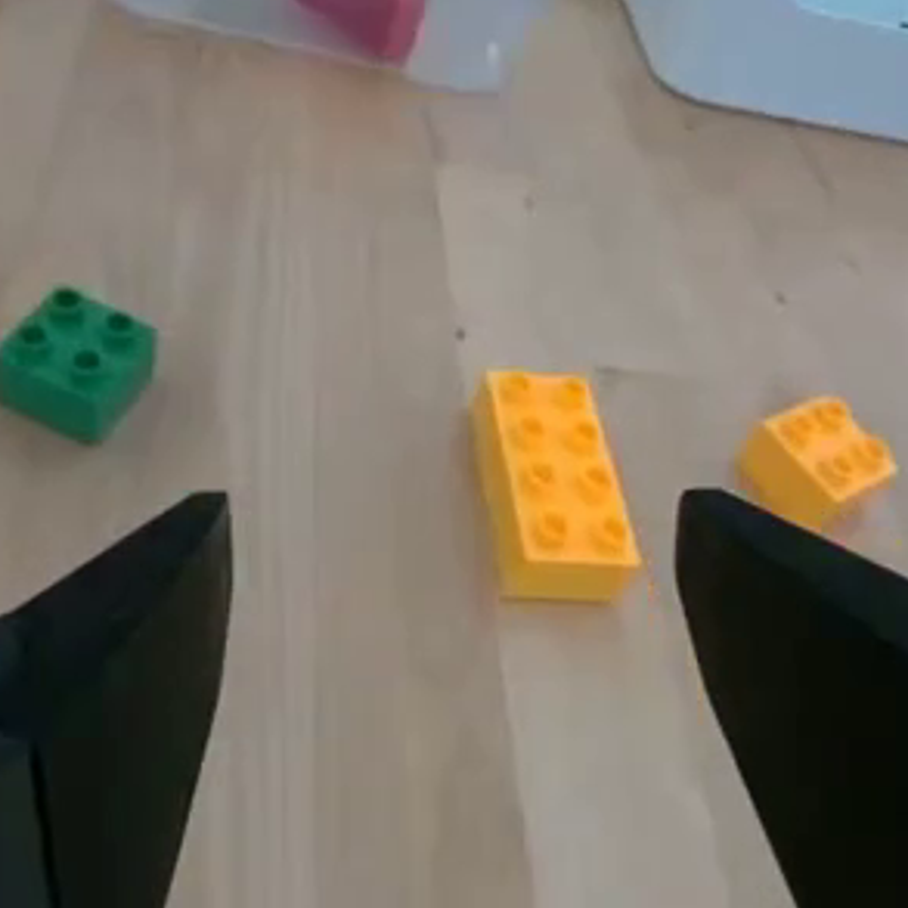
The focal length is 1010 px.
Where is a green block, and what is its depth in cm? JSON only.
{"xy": [75, 367], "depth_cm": 24.6}
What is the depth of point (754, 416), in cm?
31.3
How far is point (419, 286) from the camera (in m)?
0.320
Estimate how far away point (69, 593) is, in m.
0.079
